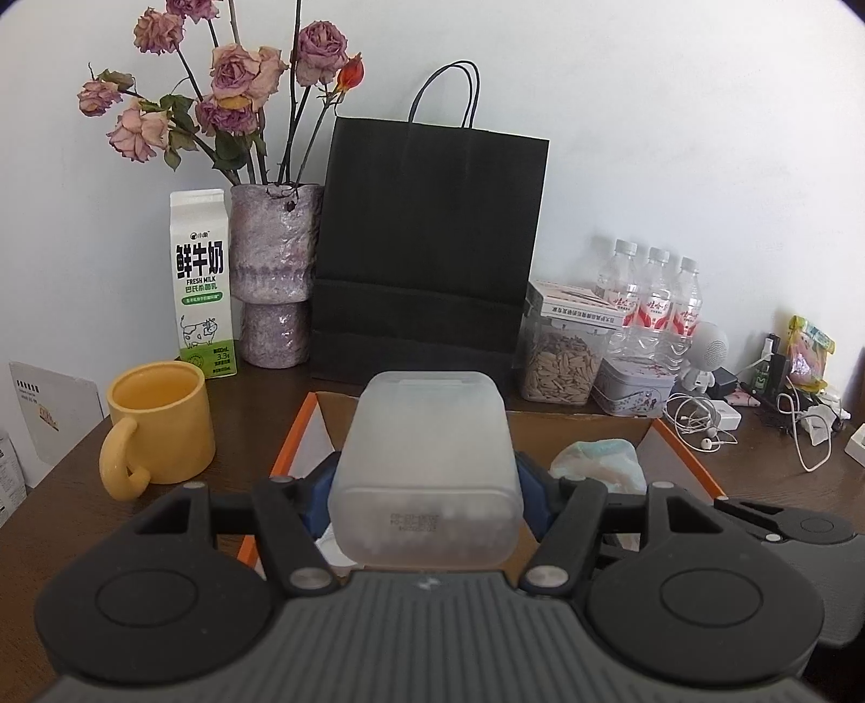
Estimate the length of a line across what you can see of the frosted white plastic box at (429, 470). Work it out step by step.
Physical size: about 5.2 cm
Endpoints: (337, 470), (516, 470)
Apparent size = 516 - 337 = 179 px
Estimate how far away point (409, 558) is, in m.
0.107
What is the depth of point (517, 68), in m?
0.448
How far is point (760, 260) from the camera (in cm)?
54.0
